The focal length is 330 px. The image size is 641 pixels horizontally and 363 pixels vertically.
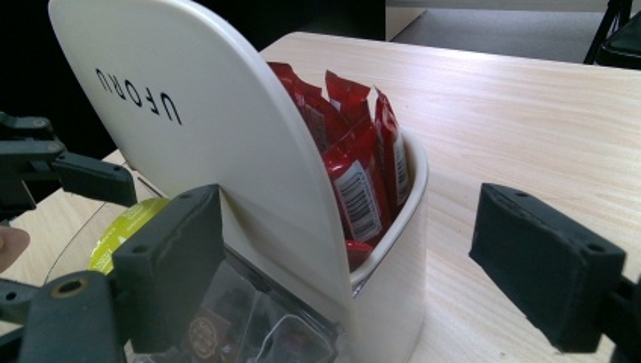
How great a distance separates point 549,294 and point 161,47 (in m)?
0.104

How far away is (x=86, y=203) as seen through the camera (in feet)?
1.310

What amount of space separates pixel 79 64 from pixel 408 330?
0.196 m

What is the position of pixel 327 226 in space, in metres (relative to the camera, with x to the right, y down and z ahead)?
(0.002, 0.010, 0.072)

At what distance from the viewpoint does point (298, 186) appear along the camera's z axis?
0.072m

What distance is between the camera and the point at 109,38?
0.326ft

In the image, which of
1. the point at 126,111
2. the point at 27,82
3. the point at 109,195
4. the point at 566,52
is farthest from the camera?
the point at 566,52

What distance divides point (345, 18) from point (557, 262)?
4.241 ft

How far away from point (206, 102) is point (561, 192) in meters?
0.274

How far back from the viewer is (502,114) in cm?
32.6

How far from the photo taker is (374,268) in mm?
97

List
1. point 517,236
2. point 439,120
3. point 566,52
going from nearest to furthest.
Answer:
point 517,236 → point 439,120 → point 566,52

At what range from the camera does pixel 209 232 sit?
8.5 cm

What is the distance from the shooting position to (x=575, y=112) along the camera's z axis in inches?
11.97

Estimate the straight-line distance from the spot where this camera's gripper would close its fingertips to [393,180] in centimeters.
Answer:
2.2

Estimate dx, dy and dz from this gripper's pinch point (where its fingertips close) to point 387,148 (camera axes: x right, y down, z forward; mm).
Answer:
(15, -18, 1)

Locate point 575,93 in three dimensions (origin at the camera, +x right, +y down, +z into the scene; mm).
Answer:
(252, -87, 322)

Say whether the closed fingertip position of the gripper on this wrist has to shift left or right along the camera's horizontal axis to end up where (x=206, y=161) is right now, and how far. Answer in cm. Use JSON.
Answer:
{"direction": "left", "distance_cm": 3.9}

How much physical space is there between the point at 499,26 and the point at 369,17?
72.7cm

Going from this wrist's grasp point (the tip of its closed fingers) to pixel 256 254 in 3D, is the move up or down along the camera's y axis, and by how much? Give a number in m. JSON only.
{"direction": "down", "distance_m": 0.020}

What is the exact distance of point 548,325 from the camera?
0.222 ft

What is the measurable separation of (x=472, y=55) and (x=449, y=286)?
31.8 cm

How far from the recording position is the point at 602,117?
0.959 ft

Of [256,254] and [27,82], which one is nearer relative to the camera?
[256,254]

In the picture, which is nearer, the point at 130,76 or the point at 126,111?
the point at 130,76

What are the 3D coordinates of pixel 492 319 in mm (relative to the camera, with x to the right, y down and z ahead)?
(106, 86, 202)

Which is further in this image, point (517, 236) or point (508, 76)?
point (508, 76)
